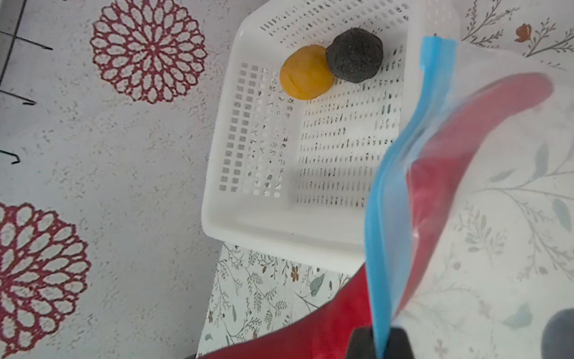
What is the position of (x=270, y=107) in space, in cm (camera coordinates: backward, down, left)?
(-57.7, -9.7, 1.9)

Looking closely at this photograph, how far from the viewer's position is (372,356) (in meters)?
0.08

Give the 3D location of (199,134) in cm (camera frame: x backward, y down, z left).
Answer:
(-77.1, -8.1, 14.7)

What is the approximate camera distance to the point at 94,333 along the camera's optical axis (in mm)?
754

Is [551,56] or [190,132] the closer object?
[551,56]

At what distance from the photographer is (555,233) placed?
0.24 metres

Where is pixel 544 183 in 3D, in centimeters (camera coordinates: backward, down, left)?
(-25.1, 0.5, -18.2)

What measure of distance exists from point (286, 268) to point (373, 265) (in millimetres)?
469

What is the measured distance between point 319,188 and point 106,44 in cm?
41.7

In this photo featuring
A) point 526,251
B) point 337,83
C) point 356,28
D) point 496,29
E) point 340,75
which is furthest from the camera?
point 337,83

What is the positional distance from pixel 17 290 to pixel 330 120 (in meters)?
0.51

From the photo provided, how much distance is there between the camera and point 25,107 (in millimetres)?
657

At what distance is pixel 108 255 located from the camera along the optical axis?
2.434 feet

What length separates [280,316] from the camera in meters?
0.55

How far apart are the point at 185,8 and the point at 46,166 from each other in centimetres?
30.8

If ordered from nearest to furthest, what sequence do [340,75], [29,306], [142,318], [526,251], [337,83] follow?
[526,251] → [340,75] → [337,83] → [29,306] → [142,318]

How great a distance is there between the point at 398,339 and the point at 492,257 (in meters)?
0.24

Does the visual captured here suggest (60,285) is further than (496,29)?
Yes

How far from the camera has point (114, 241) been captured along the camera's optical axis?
0.74 metres

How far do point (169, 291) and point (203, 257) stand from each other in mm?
72

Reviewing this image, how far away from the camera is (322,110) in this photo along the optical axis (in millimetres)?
536

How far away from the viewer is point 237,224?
49.5 centimetres

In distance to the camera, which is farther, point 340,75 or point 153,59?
point 153,59
